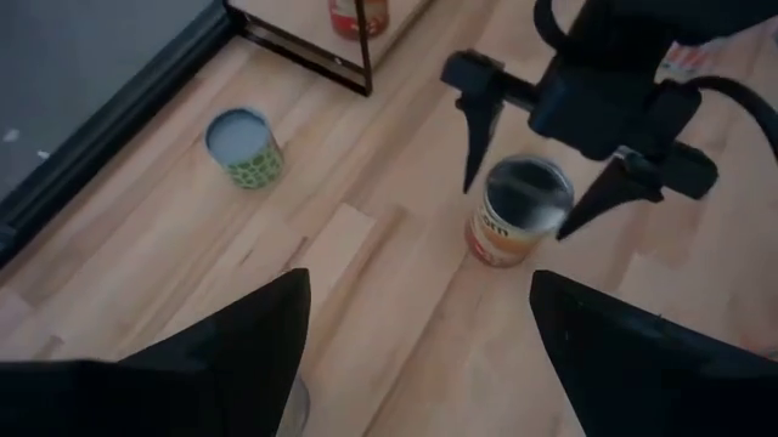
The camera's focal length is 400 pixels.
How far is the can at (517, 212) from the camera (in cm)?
30.6
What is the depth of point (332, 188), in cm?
42.1
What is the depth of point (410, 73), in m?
0.47
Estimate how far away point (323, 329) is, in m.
0.37
